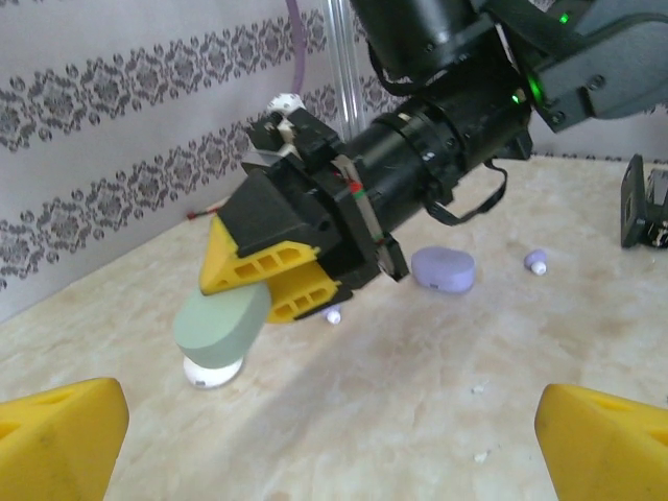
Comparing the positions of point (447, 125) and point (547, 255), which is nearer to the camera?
point (447, 125)

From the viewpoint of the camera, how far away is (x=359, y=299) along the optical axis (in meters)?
0.395

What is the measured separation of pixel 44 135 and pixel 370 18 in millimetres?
439

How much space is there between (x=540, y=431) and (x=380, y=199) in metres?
0.139

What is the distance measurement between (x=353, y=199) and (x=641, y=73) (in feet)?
0.446

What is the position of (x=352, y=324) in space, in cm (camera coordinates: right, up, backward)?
(2.3, -6.3, -36.8)

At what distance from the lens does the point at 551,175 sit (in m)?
0.539

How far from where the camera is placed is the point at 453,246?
0.441 meters

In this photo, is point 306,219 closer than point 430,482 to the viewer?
Yes

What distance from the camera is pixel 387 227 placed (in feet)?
0.723

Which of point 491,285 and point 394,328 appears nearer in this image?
point 394,328

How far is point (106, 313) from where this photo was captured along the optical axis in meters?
0.450

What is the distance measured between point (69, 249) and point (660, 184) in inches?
26.90

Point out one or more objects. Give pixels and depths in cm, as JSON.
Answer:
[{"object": "pale green charging case", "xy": [219, 326], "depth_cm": 20.0}, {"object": "table", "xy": [418, 418], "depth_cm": 27.7}]

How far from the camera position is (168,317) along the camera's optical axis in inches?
16.64

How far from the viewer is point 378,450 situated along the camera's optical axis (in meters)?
0.262

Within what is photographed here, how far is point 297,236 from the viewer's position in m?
0.193

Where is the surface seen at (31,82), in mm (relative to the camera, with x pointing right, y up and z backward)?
(-328, 190, -452)
